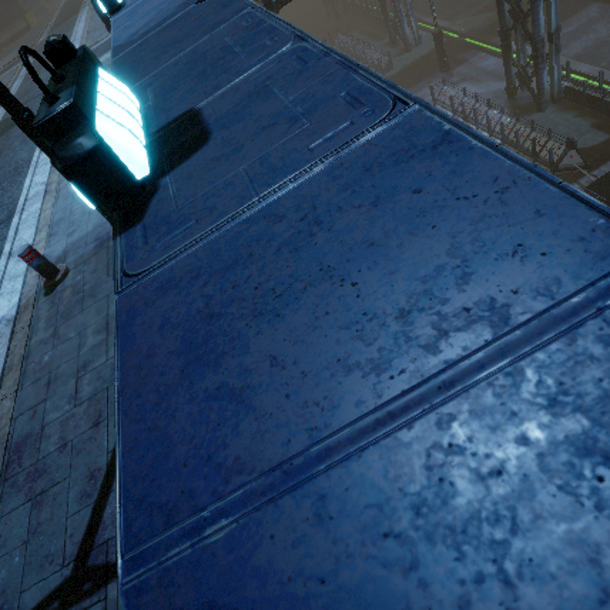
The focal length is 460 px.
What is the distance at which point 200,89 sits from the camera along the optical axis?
8.70 ft

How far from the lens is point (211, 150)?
2.03m

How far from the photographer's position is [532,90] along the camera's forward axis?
78.2ft

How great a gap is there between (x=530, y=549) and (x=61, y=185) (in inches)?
432

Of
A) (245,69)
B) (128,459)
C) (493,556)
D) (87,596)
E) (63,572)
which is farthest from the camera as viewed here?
(63,572)

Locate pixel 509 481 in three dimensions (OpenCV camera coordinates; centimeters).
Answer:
(32, 27, 67)

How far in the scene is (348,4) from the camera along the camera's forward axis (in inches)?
1810

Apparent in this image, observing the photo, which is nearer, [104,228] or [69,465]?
[69,465]

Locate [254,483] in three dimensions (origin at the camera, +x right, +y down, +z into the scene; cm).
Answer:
(-10, 35, 87)

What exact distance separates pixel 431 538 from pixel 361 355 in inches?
15.2

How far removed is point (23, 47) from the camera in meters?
1.91

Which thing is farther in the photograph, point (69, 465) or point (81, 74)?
point (69, 465)

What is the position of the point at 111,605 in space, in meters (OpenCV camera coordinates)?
(-1.35, 2.11, 3.09)

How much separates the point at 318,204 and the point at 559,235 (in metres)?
0.69

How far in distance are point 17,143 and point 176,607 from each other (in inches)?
670

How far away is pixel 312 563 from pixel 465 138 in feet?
3.69

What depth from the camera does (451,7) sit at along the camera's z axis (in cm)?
3974

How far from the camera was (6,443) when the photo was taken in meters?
4.86

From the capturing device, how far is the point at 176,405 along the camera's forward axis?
3.65 ft

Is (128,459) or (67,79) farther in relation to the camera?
(67,79)

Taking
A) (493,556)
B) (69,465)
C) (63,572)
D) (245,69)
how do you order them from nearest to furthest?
(493,556), (245,69), (63,572), (69,465)

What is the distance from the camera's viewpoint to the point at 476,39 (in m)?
33.0

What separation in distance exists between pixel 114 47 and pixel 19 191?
7.83 m
